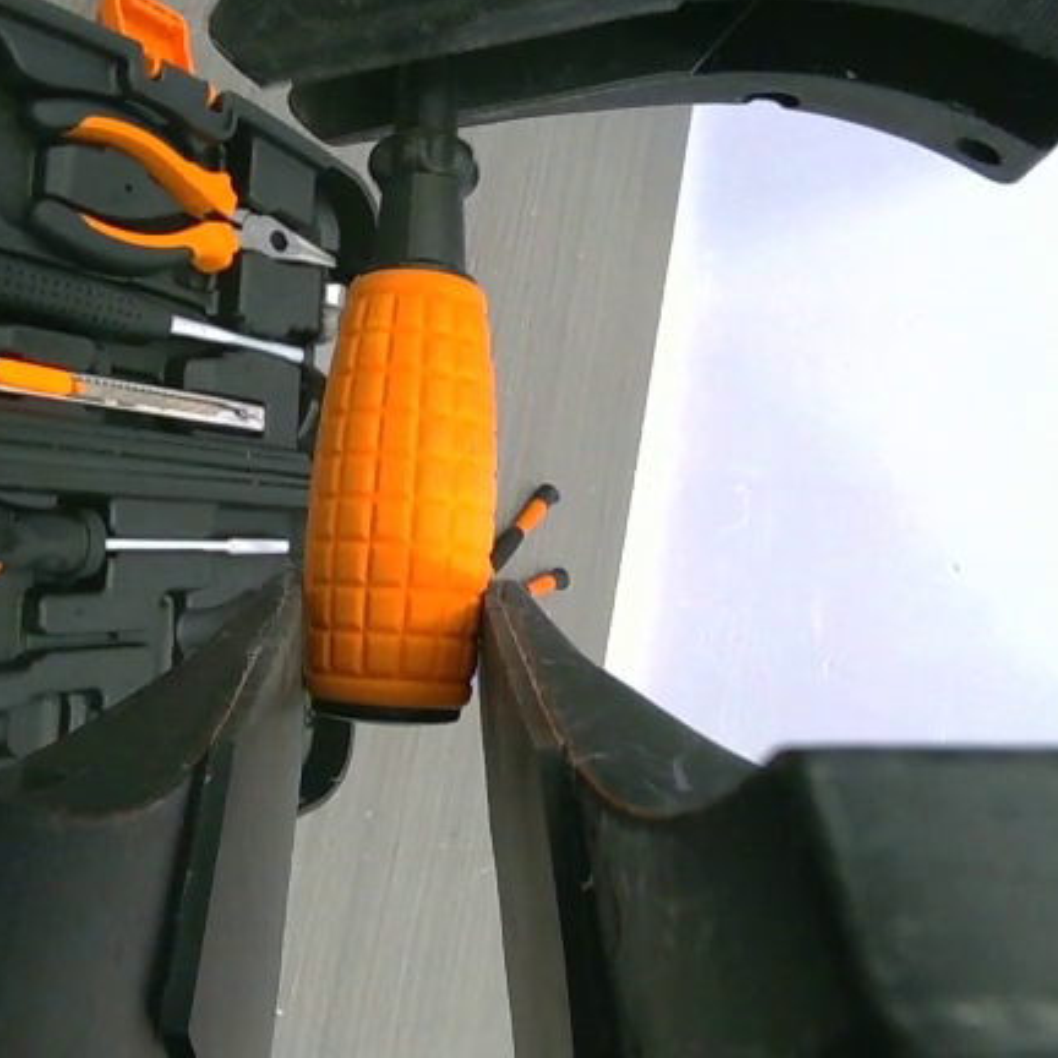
Not the length, the width: how wide is the orange handle located at (x=405, y=446), in millimetres? Just the number.
Answer:
26
How far is the orange handle located at (x=405, y=446) from me, looking through this camera, in millimetres? Just the number.
Answer:
131
depth of the pliers located at (x=209, y=243)
Answer in millimetres. Just the number.
Answer:
381
Give an estimate of the overall length of the orange handle located at (x=405, y=446). Answer in millimetres. Just the number.
Answer:
63
